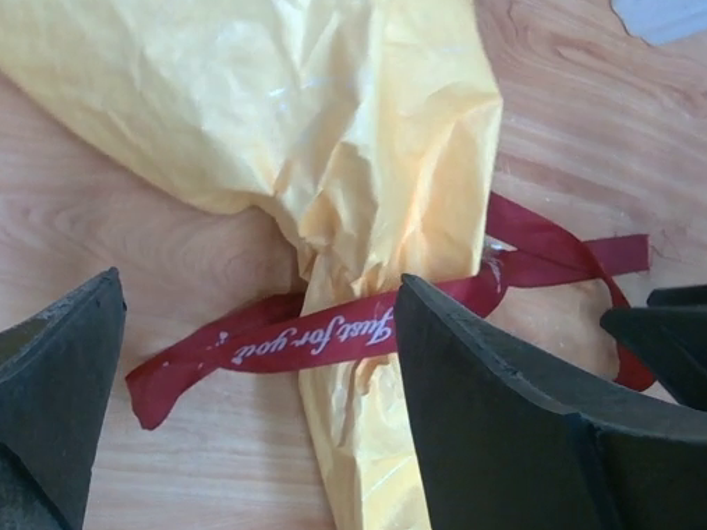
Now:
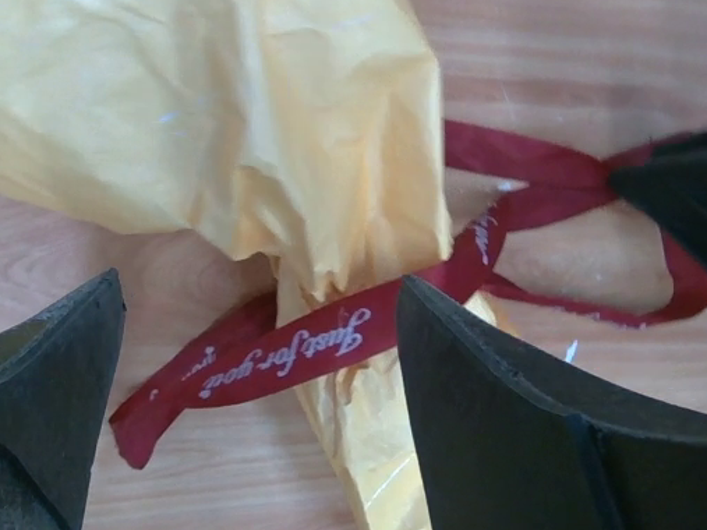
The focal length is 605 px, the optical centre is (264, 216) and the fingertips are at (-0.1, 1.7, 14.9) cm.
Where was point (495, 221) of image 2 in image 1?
[502, 266]
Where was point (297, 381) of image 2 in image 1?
[326, 362]
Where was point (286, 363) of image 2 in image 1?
[320, 343]
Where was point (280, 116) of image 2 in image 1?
[381, 109]
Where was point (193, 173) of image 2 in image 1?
[287, 145]
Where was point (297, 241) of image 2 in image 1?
[359, 230]
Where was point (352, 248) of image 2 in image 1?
[394, 251]
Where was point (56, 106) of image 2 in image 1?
[186, 56]
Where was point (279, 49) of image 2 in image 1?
[391, 54]
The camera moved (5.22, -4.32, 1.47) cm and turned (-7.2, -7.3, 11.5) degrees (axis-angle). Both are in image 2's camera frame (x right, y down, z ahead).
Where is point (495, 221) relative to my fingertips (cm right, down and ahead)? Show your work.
Match in image 1: (502, 266)
Lens distortion: small
With the camera's turn undone = (502, 266) rotated by (7.2, 7.3, -11.5) degrees = (594, 131)
Parallax in x = 594 - 495 = 99 px
Pixels from centre = 594 - 264 = 330 px
Depth = (focal length * move right - pixels from centre * move ahead) / parallax = (605 * 5.22 - 330 * 1.47) / 99 = (3158.1 - 485.1) / 99 = 2673 / 99 = 27.0 cm
Right of the camera = (x - centre x) * depth / focal length = (495 - 264) * 27.0 / 605 = 10.3 cm
Down from the camera = (y - centre y) * depth / focal length = (221 - 216) * 27.0 / 605 = 0.2 cm
From the fingertips = (right, down, depth) - fingertips = (10.3, 0.2, 27.0) - (-0.1, 1.7, 14.9) = (10.4, -1.5, 12.1) cm
Between the fingers? no
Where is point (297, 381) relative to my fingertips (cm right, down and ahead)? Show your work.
Match in image 1: (326, 362)
Lens distortion: small
With the camera's turn undone = (326, 362) rotated by (7.2, 7.3, -11.5) degrees = (423, 263)
Parallax in x = 423 - 297 = 126 px
Pixels from centre = 423 - 264 = 159 px
Depth = (focal length * move right - pixels from centre * move ahead) / parallax = (605 * 5.22 - 159 * 1.47) / 126 = (3158.1 - 233.73) / 126 = 2924.37 / 126 = 23.2 cm
Right of the camera = (x - centre x) * depth / focal length = (297 - 264) * 23.2 / 605 = 1.3 cm
Down from the camera = (y - centre y) * depth / focal length = (381 - 216) * 23.2 / 605 = 6.3 cm
From the fingertips = (right, down, depth) - fingertips = (1.3, 6.3, 23.2) - (-0.1, 1.7, 14.9) = (1.4, 4.6, 8.3) cm
Between the fingers? no
